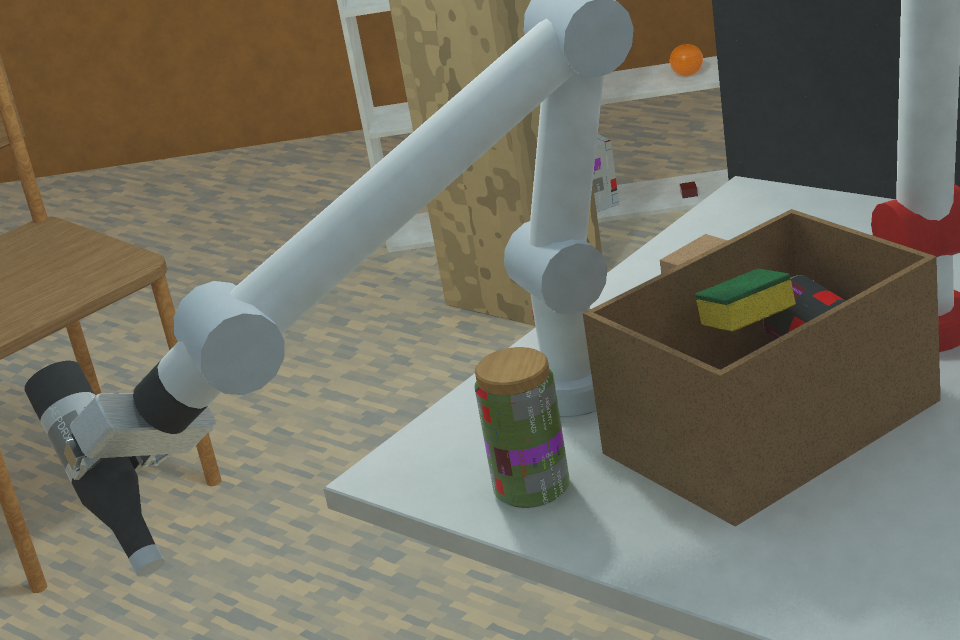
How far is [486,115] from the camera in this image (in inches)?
62.55

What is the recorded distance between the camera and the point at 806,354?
5.084 ft

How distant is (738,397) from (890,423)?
9.43 inches

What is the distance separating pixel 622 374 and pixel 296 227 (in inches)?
97.57

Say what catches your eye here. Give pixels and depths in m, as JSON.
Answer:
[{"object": "bottle", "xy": [105, 479], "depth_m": 1.570}]

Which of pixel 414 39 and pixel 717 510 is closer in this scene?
pixel 717 510

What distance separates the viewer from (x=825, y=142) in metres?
2.18

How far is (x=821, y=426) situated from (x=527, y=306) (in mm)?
1759

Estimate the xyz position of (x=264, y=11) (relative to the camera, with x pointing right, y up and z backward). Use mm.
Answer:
(-588, 841, -4399)

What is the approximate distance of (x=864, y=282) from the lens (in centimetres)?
171.6

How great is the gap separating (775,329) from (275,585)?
1.25 meters

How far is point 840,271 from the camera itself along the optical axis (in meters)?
1.74

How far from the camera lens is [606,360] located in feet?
5.36

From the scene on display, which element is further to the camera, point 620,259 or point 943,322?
point 620,259

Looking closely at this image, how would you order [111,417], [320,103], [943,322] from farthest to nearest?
[320,103] → [943,322] → [111,417]

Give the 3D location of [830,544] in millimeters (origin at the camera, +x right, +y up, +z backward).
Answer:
(329, -211, -1515)

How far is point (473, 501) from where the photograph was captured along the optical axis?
5.487ft

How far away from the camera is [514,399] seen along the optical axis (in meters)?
1.58
